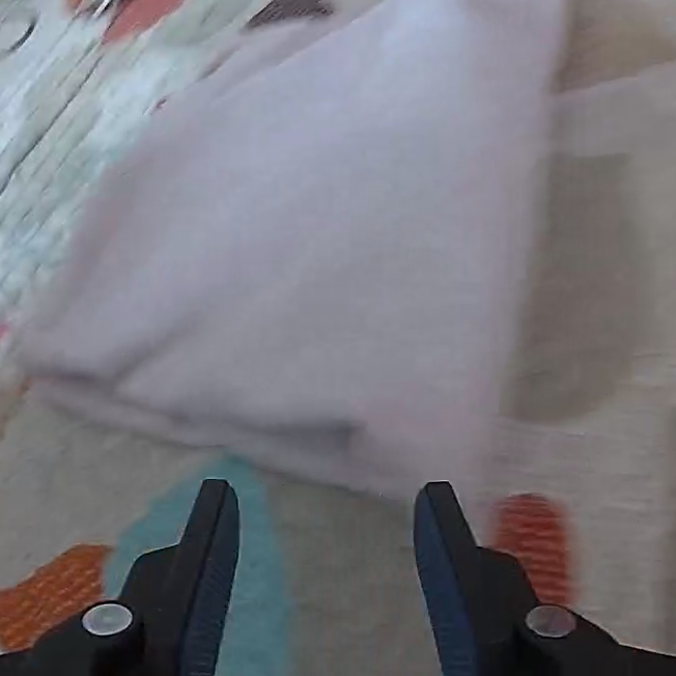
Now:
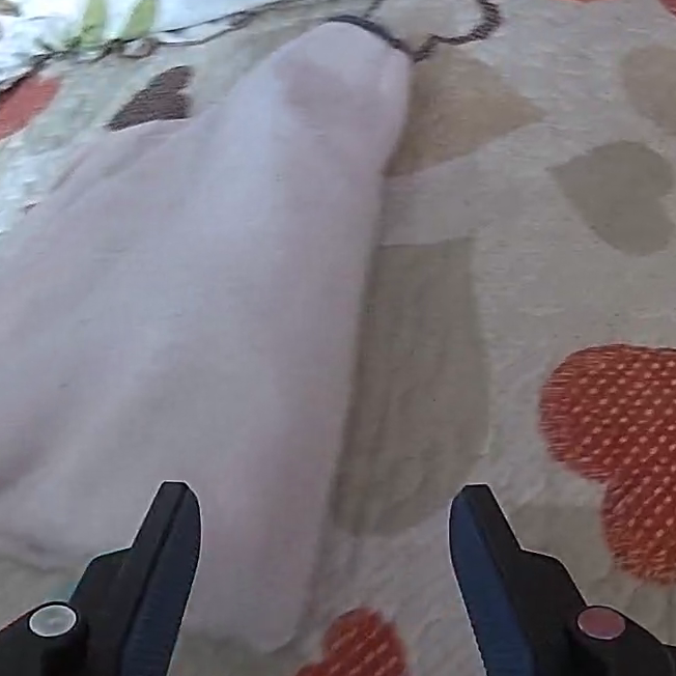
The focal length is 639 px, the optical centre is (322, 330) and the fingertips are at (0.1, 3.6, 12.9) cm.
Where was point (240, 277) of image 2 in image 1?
[404, 174]
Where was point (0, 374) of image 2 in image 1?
[139, 256]
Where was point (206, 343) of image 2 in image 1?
[371, 234]
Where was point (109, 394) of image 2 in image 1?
[264, 278]
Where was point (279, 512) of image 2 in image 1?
[450, 396]
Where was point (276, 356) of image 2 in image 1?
[445, 248]
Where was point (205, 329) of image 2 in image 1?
[369, 221]
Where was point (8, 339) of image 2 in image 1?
[148, 223]
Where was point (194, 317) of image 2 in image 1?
[357, 210]
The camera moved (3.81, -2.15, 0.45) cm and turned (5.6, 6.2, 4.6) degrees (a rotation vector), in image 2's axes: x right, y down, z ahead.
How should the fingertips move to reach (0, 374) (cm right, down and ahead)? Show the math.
In image 1: (139, 256)
Lens distortion: too large to triangulate
Depth by eye ≈ 23.5 cm
Right of the camera ≈ -13.1 cm
Down from the camera ≈ 1.8 cm
Offset = (right, down, depth) - fingertips = (-13.1, 1.8, 23.5) - (0.1, 3.6, 12.9) = (-13.2, -1.8, 10.6) cm
Between the fingers? no
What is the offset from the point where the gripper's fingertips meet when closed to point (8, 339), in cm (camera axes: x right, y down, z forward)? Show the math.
In image 1: (148, 223)
Lens distortion: too large to triangulate
Depth by eye ≈ 24.5 cm
Right of the camera ≈ -13.2 cm
Down from the camera ≈ 0.4 cm
Offset = (right, down, depth) - fingertips = (-13.2, 0.4, 24.5) - (0.1, 3.6, 12.9) = (-13.3, -3.2, 11.6) cm
Between the fingers? no
